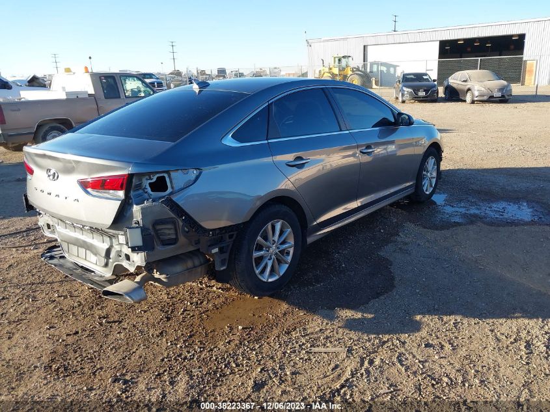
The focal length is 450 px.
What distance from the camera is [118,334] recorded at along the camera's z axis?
334 cm

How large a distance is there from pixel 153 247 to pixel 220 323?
0.90 meters

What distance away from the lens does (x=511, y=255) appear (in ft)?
15.1

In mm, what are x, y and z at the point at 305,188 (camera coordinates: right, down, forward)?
(270, -155, 3971)

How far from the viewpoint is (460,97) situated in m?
22.6

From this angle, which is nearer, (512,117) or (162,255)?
(162,255)

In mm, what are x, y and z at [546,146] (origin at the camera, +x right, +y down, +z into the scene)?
(6222, -1358, 10305)

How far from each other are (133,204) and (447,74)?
3962 cm

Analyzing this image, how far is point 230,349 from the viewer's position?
3.15m

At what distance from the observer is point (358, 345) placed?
3174mm

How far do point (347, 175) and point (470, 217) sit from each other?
2.23 m

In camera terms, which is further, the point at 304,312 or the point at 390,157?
the point at 390,157

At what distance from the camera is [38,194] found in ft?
11.7

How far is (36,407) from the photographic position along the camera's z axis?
262cm

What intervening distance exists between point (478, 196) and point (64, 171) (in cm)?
564

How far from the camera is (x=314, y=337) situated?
10.7ft

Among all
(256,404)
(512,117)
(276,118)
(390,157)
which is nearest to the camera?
(256,404)

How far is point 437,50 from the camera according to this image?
141 ft

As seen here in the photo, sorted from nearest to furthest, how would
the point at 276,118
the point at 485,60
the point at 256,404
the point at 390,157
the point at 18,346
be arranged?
the point at 256,404, the point at 18,346, the point at 276,118, the point at 390,157, the point at 485,60

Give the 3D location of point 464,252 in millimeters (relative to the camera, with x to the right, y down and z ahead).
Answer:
(1964, 486, 4660)

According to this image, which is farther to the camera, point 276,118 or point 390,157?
point 390,157

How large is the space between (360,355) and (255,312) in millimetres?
947

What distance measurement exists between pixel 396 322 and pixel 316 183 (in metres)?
1.39
